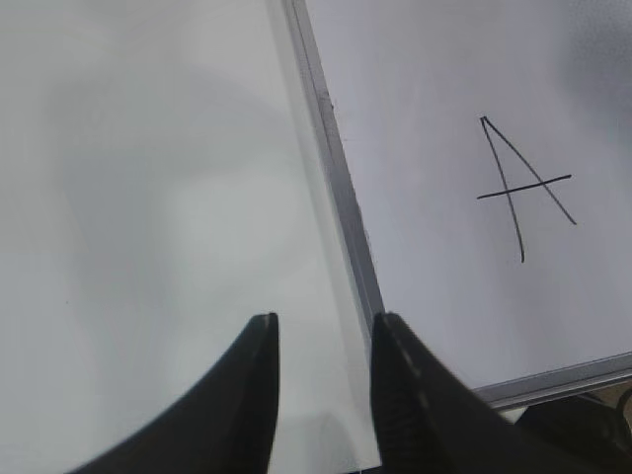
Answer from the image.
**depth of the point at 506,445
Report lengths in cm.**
6.8 centimeters.

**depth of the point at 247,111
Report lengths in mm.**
428 millimeters.

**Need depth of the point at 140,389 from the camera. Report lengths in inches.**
13.9 inches.

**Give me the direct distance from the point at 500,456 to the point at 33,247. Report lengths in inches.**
16.2 inches.

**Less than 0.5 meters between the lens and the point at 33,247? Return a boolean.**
True

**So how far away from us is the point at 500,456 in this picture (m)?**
0.065 meters.

